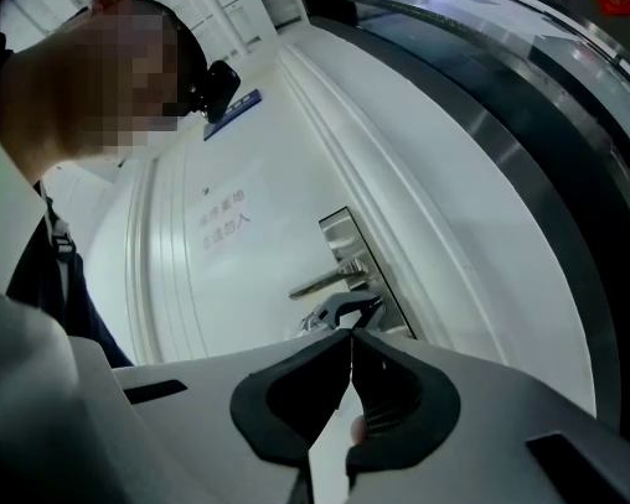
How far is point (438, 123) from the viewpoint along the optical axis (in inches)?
11.91

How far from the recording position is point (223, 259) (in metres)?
0.470

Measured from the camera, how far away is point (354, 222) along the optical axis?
35.5cm

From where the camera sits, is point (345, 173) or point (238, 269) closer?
point (345, 173)

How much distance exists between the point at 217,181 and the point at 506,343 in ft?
2.577

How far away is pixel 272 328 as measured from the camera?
15.10 inches

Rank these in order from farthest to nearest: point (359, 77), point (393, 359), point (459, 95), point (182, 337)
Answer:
point (182, 337)
point (359, 77)
point (459, 95)
point (393, 359)

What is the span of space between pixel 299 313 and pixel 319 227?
17.9 cm

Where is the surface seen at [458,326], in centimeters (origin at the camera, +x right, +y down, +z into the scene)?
(21.1, 11.7, 22.4)

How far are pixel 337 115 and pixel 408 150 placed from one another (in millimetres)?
189

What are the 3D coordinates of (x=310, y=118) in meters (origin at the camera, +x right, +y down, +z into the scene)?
(-0.021, -0.348, 0.425)

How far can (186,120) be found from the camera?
29.07 inches

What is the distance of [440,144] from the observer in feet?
0.965

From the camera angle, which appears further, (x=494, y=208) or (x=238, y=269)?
(x=238, y=269)

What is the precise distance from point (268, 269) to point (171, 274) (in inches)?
15.65

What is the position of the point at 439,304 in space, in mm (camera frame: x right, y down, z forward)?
(187, 83, 244)

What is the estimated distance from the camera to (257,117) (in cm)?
55.5

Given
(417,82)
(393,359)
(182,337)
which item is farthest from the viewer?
(182,337)

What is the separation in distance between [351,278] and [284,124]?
48.5 cm

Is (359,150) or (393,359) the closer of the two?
(393,359)

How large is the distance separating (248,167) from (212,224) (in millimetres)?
192

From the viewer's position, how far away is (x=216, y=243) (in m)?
0.493

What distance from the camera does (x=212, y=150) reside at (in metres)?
0.606
